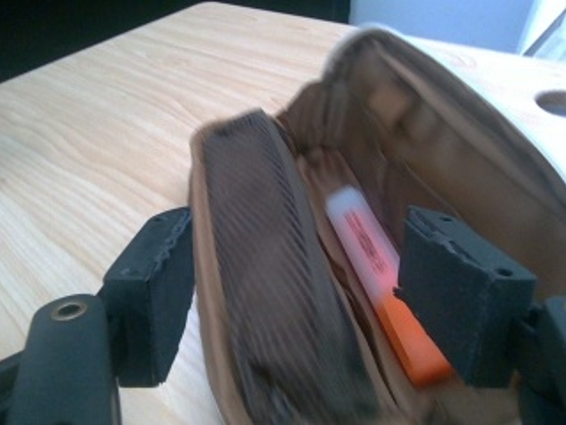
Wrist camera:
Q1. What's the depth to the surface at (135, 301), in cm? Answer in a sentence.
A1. In camera coordinates, the surface at (135, 301) has a depth of 6.8 centimetres.

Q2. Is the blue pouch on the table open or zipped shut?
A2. It's open, but it's brown, not blue.

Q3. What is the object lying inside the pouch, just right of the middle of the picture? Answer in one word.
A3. Highlighter

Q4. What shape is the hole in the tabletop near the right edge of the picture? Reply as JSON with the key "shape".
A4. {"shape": "round"}

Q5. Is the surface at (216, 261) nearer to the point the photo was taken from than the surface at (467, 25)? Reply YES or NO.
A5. YES.

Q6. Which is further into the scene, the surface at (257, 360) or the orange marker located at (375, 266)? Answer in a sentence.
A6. Seen from the camera, of the surface at (257, 360) and the orange marker located at (375, 266) the further one is the orange marker located at (375, 266).

